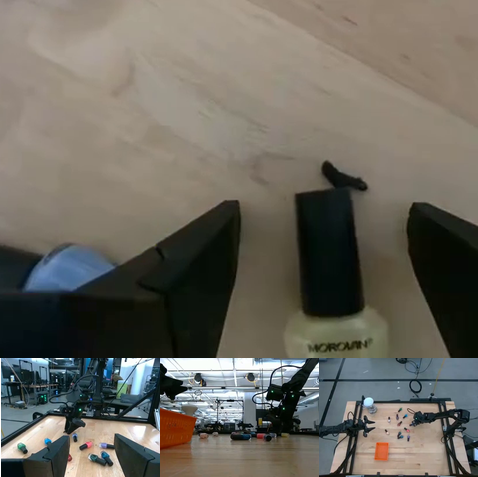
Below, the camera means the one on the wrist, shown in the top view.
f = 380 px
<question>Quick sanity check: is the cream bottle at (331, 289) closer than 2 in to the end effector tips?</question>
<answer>Yep</answer>
